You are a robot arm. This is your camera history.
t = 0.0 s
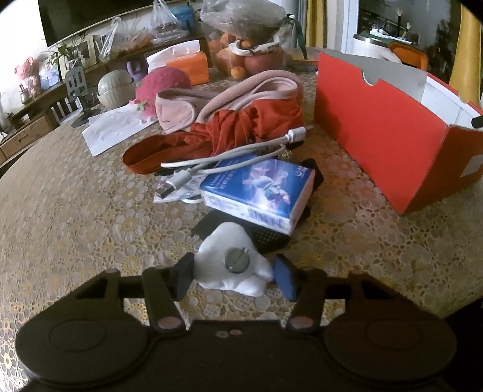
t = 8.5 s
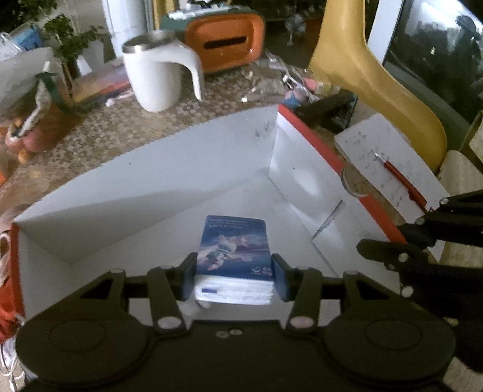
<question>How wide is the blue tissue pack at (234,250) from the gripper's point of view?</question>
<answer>4.5 centimetres.</answer>
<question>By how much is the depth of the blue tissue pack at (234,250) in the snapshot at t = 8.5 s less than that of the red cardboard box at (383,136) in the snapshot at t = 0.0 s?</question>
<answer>4.7 centimetres.</answer>
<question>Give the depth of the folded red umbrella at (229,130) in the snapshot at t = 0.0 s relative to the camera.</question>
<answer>21.0 centimetres.</answer>
